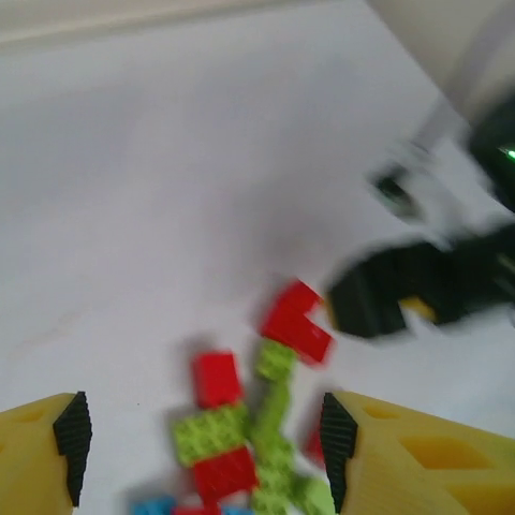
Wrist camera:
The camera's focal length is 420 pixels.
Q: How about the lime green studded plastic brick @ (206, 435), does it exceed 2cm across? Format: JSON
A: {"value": true}
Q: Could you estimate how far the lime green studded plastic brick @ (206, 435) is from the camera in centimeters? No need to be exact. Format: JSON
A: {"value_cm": 33}
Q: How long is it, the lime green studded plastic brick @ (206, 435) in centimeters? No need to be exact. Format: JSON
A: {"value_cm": 6}
